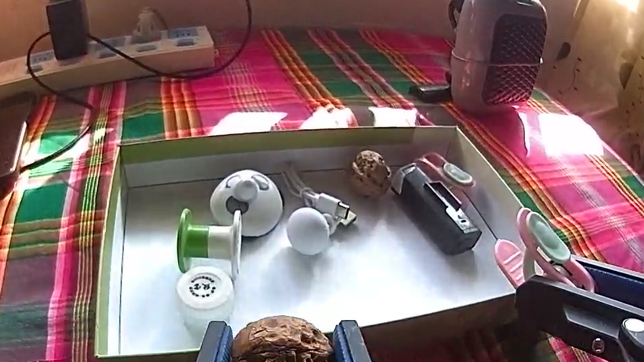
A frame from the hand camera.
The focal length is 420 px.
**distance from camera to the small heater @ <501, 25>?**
I'd say 30.7 centimeters.

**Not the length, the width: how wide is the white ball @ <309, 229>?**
Maybe 2.3 centimeters.

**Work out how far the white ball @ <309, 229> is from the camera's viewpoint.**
Close to 22.3 centimeters.

